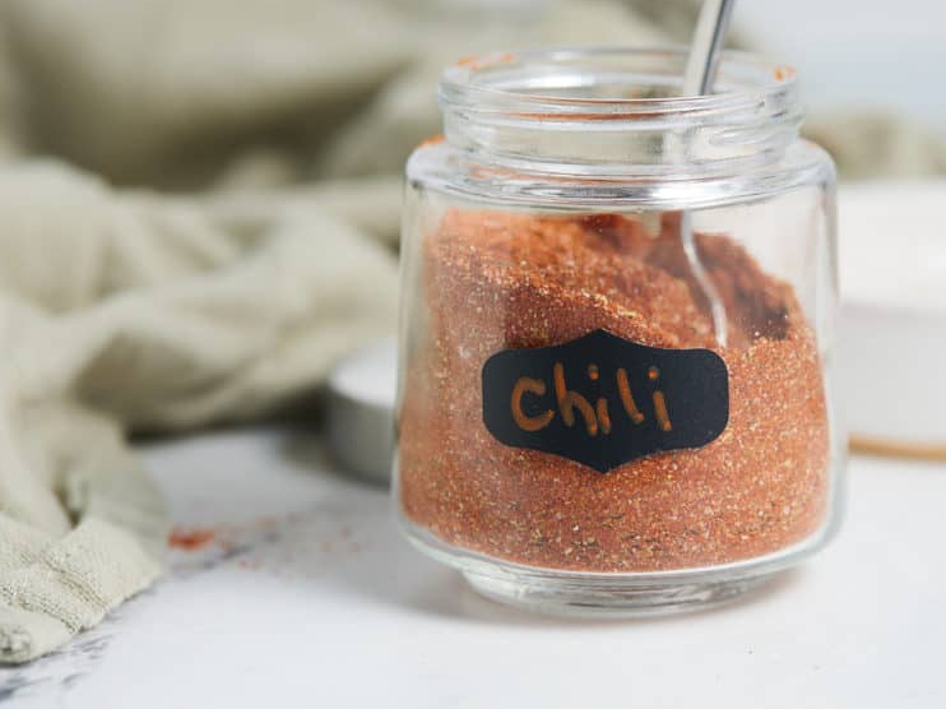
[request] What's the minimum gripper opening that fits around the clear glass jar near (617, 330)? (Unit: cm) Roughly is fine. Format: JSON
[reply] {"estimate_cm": 6}
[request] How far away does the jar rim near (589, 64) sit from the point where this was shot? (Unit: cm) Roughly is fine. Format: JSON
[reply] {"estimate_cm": 38}
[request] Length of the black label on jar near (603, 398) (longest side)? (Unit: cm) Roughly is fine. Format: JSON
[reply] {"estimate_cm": 3}
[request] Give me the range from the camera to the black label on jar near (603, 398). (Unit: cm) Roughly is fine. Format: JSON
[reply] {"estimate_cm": 33}
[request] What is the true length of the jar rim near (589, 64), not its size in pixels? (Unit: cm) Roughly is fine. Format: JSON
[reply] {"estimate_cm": 5}
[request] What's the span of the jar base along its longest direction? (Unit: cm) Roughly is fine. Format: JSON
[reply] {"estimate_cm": 4}
